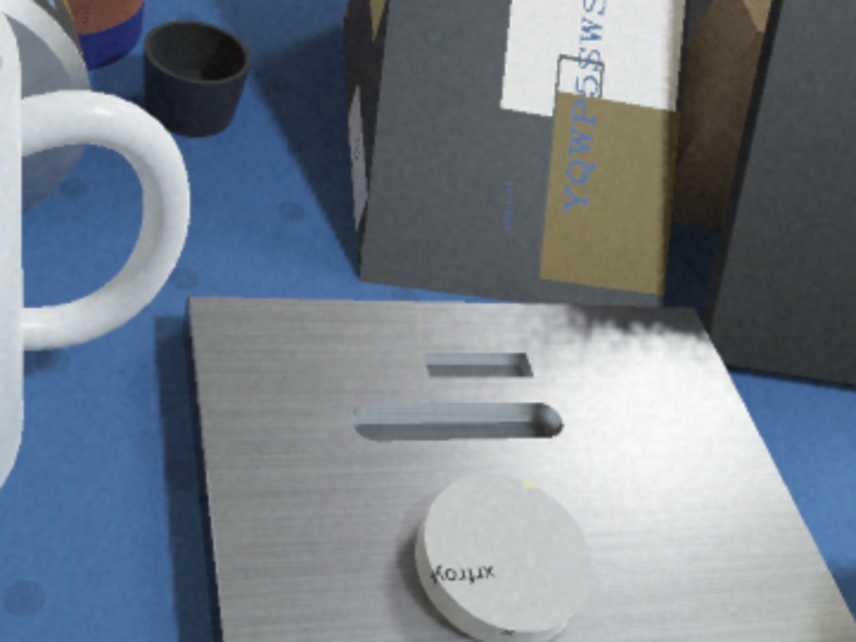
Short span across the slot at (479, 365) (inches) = 0.3
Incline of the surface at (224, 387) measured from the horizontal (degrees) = 0
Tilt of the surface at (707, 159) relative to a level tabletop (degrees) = 90
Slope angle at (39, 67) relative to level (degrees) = 90
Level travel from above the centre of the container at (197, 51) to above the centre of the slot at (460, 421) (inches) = 5.9
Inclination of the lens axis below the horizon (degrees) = 45
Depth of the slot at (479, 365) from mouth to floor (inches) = 0.2
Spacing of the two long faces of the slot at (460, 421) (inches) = 0.5
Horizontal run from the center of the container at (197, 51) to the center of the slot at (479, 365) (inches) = 5.5
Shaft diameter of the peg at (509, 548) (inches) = 1.6
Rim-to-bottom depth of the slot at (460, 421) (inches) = 0.4
